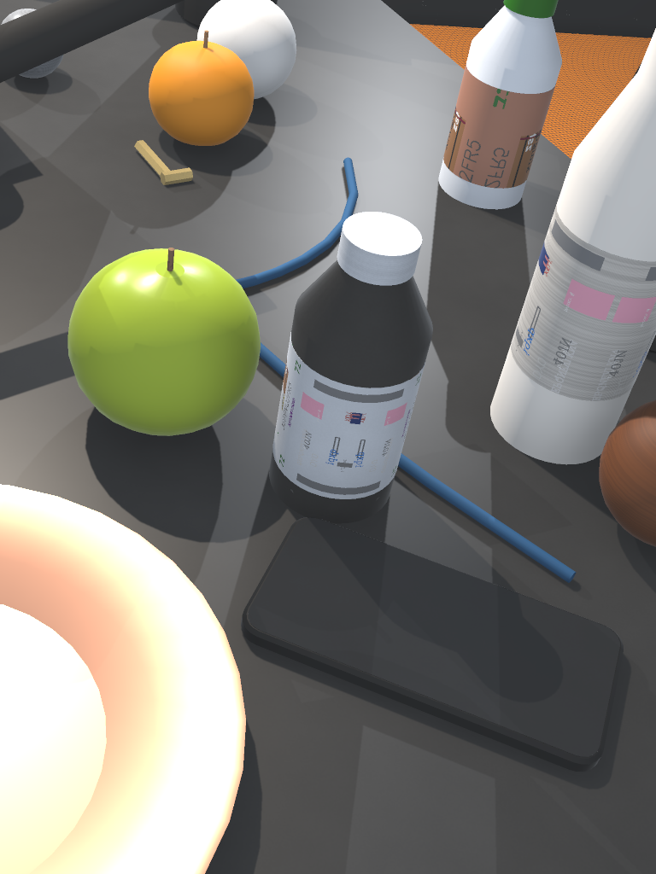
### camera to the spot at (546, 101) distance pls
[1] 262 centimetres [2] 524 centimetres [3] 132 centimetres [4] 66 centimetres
4

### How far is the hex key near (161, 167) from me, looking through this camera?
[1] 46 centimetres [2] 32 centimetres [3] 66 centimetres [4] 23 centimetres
3

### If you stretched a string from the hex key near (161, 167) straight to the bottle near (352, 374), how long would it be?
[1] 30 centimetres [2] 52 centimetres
1

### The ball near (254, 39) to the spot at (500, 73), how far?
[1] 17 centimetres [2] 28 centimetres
1

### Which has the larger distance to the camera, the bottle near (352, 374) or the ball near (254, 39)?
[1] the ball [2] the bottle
1

